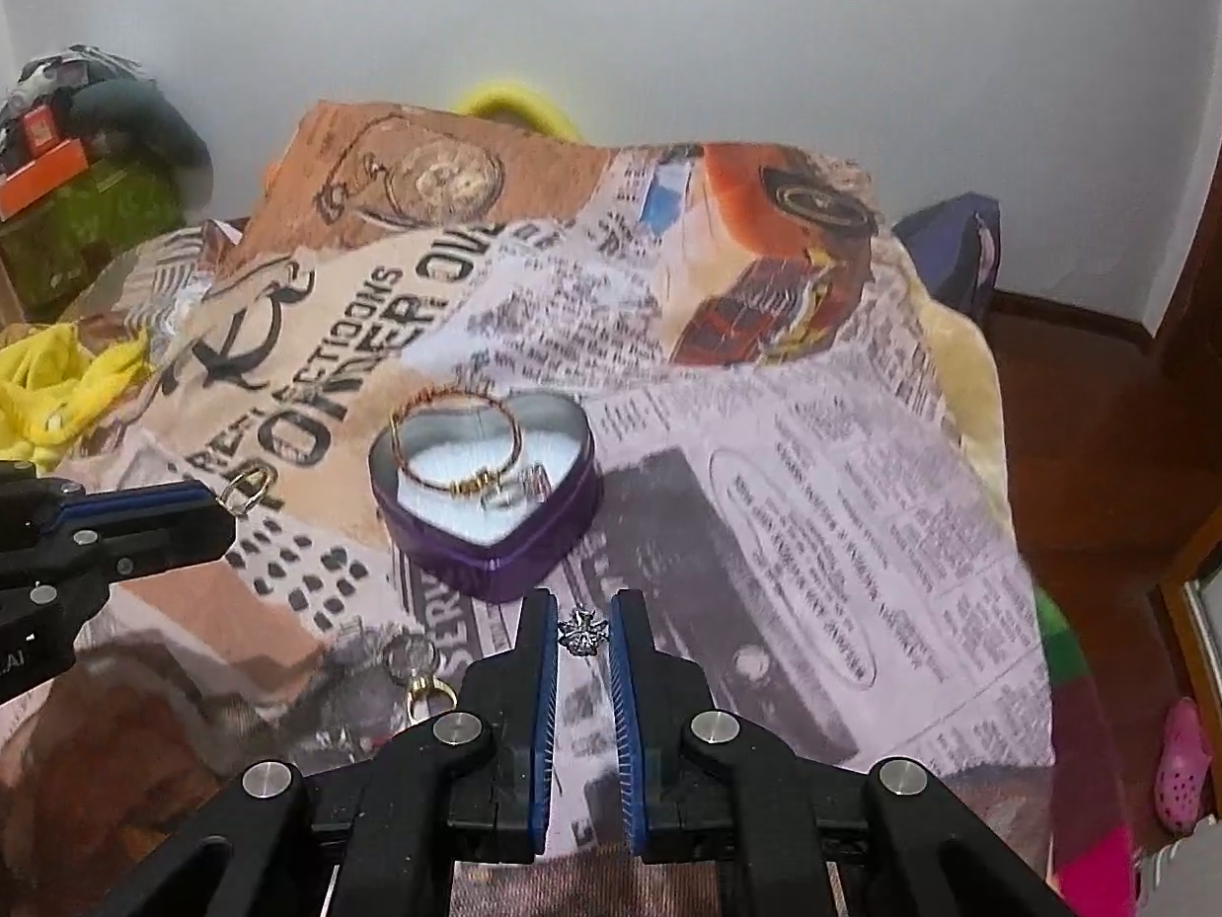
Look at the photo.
On screen, must the gold clip move down or up to reach the purple heart-shaped tin seen at (492,544)?
=> up
Can you confirm whether the purple heart-shaped tin seen at (492,544) is wider than 9 inches? (Y/N)
=> N
